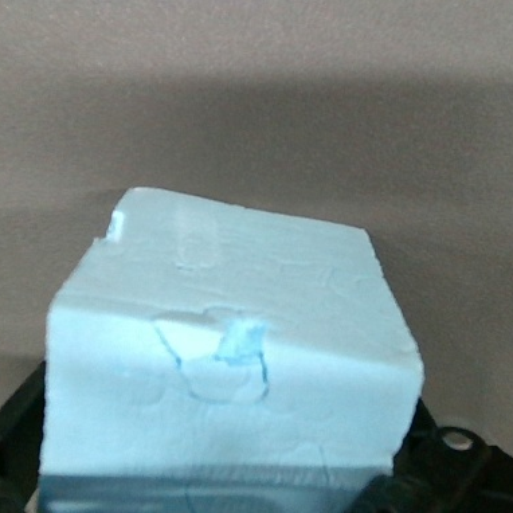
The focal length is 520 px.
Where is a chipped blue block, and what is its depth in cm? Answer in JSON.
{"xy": [234, 361], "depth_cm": 8.4}
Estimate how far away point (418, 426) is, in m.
0.116
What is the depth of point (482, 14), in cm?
11.7
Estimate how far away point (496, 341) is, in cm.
14.4
